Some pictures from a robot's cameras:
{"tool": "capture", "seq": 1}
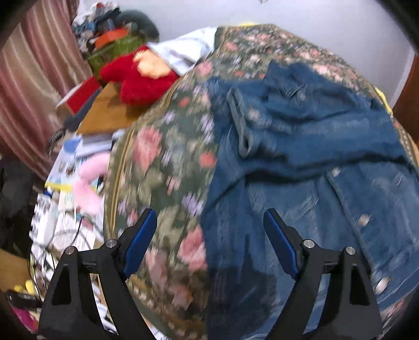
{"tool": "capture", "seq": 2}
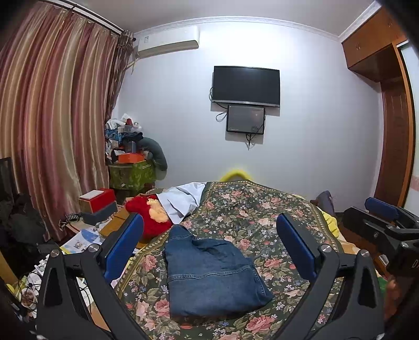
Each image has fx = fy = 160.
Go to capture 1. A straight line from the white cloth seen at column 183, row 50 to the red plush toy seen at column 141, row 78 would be 21.6 cm long.
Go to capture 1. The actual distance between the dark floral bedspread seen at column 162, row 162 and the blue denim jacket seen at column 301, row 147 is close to 20.8 cm.
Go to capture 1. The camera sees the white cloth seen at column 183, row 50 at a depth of 44.7 cm.
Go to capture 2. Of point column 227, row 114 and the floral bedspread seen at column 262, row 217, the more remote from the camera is point column 227, row 114.
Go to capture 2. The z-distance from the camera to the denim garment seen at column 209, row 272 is 37.5 cm.
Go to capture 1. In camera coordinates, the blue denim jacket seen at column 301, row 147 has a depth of 22.2 cm.
